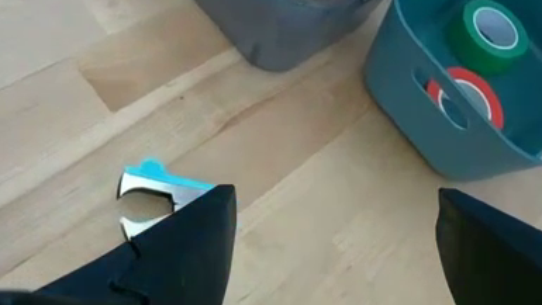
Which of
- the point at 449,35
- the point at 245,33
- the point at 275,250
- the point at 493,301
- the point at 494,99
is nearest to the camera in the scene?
the point at 493,301

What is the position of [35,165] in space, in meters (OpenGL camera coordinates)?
(-0.127, -0.007, -0.253)

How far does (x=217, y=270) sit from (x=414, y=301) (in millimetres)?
222

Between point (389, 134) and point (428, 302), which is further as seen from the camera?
point (389, 134)

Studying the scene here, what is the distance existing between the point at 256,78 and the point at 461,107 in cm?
13.3

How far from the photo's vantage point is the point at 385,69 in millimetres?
292

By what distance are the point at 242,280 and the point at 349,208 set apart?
0.268 feet

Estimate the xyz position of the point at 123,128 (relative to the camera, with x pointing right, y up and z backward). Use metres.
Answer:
(-0.087, 0.014, -0.273)

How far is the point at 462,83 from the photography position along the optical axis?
32.3cm

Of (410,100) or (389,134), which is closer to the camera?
(410,100)

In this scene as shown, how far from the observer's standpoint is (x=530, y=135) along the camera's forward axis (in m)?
0.341

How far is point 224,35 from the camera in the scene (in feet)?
1.037

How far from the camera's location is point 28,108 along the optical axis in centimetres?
26.3

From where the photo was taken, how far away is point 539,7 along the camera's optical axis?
36.8 centimetres

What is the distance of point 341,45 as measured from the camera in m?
0.340

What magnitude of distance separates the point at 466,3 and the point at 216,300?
378 millimetres

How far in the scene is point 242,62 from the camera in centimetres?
31.2

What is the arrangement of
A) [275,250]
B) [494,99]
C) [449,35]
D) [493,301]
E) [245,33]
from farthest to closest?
[449,35] > [494,99] > [245,33] > [275,250] > [493,301]

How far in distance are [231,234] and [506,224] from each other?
5.5 centimetres

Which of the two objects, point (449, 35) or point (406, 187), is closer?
point (406, 187)

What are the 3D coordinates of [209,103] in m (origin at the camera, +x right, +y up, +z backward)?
(-0.039, 0.032, -0.293)

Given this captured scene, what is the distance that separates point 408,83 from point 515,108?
139 mm

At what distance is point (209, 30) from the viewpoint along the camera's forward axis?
12.39 inches
